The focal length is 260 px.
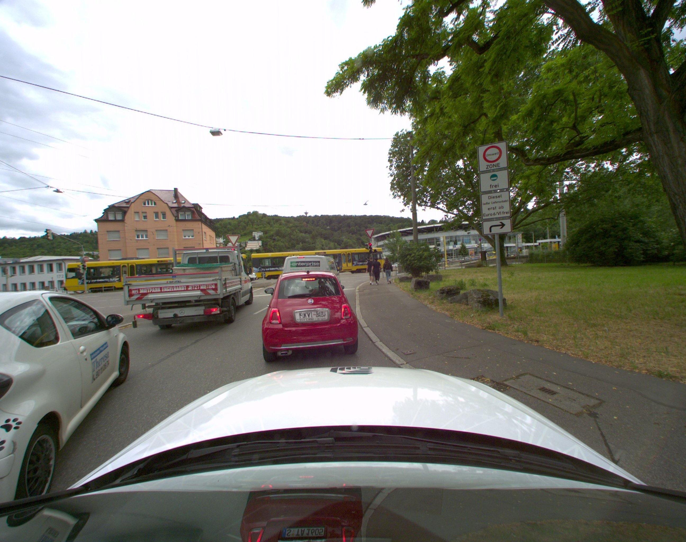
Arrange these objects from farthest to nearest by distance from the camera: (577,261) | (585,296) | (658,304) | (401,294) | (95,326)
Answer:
1. (577,261)
2. (401,294)
3. (585,296)
4. (658,304)
5. (95,326)

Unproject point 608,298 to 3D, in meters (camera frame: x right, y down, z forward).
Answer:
(6.57, 0.73, 6.48)

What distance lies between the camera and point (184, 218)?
46624 mm

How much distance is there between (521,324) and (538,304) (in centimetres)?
215

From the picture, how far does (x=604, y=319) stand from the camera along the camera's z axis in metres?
4.93

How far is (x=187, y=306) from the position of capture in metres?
6.75

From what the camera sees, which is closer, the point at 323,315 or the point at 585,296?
the point at 323,315

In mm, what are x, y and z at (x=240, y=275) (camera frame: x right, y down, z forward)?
(-3750, 223, 8948)

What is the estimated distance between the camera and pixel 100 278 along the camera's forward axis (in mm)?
28243

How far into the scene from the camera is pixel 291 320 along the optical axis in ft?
13.4

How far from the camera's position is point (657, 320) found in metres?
4.65

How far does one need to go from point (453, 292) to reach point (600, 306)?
11.6 ft

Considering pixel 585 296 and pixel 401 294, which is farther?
pixel 401 294

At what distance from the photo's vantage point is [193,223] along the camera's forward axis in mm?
46858

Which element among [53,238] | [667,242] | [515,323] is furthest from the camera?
[53,238]

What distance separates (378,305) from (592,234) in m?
21.1

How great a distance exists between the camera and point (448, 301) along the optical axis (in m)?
8.26

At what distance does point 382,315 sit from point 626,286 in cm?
800

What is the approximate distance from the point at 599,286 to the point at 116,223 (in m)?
59.6

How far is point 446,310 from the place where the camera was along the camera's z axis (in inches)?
289

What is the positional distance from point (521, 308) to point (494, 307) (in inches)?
24.8

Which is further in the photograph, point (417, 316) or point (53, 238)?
point (53, 238)

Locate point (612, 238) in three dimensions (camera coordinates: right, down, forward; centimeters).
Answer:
(1885, -218, 1829)
